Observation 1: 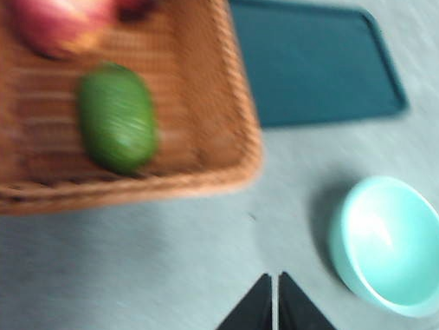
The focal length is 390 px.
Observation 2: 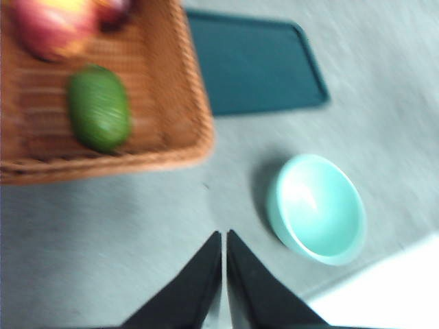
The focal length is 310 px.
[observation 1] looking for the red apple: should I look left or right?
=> left
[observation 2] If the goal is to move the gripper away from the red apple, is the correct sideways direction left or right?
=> right
